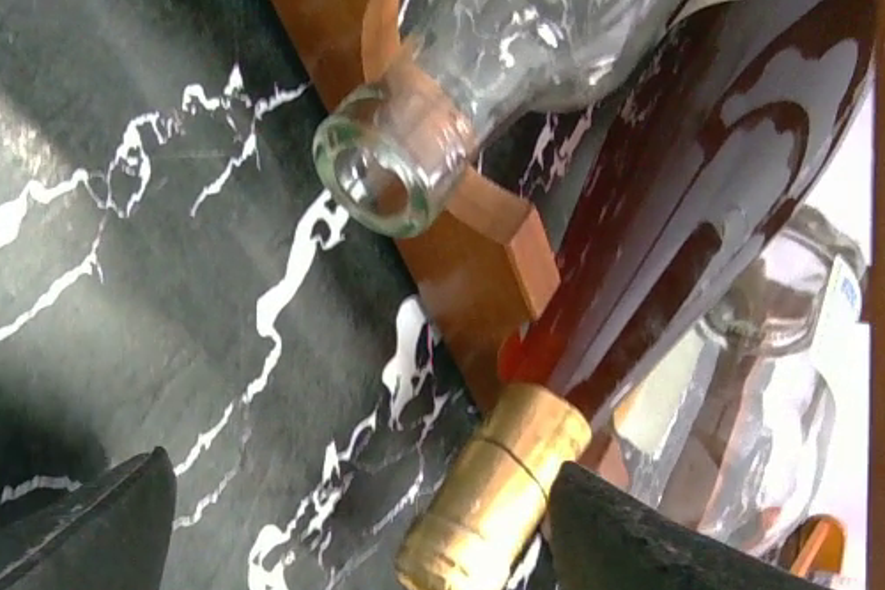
Someone wants to drag the gold foil cap at (492, 505) to the dark red wine bottle at (692, 185). Do they drag it right or left in the picture? Answer: right
In image coordinates, must the dark red wine bottle at (692, 185) move up or down to reach the gold foil cap at (492, 505)? Answer: down
